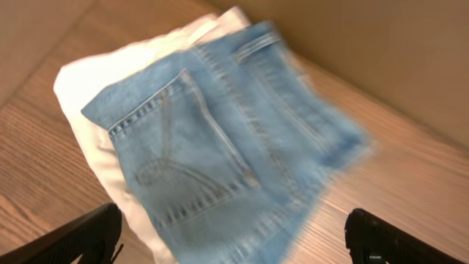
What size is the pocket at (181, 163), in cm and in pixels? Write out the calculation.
True size ≈ 12.9 cm
Edge pixels: (142, 103), (209, 207)
Size in the image = √((209 - 142)² + (207 - 103)²) = 124 px
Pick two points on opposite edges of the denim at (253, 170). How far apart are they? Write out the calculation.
True size ≈ 23.4 cm
Edge pixels: (178, 52), (295, 236)
Size in the image = √((295 - 178)² + (236 - 52)²) = 218 px
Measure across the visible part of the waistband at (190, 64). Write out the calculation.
True size ≈ 22.6 cm
Edge pixels: (88, 118), (271, 23)
Size in the image = √((271 - 88)² + (118 - 23)²) = 206 px
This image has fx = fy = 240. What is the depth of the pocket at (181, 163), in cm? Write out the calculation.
Depth = focal length · true size / size in the image = 240 · 12.9 / 124 = 25.0 cm
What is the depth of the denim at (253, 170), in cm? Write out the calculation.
Depth = focal length · true size / size in the image = 240 · 23.4 / 218 = 25.8 cm
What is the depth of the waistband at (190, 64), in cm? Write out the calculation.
Depth = focal length · true size / size in the image = 240 · 22.6 / 206 = 26.3 cm
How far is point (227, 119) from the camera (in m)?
0.253
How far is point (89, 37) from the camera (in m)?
0.351
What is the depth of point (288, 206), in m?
0.235
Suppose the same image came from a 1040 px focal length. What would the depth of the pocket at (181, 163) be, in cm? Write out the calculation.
Depth = focal length · true size / size in the image = 1040 · 12.9 / 124 = 108.2 cm
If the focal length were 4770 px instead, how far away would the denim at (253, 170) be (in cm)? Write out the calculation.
Depth = focal length · true size / size in the image = 4770 · 23.4 / 218 = 512.0 cm
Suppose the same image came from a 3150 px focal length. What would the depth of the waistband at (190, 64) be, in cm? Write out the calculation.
Depth = focal length · true size / size in the image = 3150 · 22.6 / 206 = 345.6 cm
